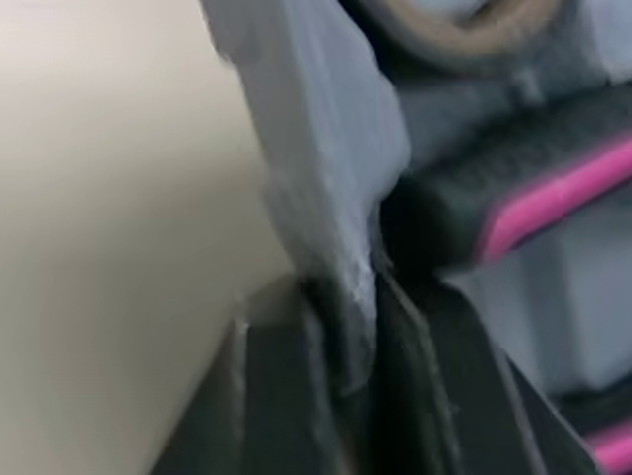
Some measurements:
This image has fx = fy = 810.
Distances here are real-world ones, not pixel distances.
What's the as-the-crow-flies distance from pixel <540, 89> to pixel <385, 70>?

2.4 centimeters

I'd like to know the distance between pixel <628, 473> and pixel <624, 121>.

4.6 centimeters

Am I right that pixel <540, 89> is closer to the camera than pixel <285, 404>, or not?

no

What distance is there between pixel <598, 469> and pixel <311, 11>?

4.6 centimeters

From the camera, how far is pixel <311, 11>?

7.3 centimeters

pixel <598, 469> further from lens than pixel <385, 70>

no

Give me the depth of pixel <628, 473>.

10.4 centimeters

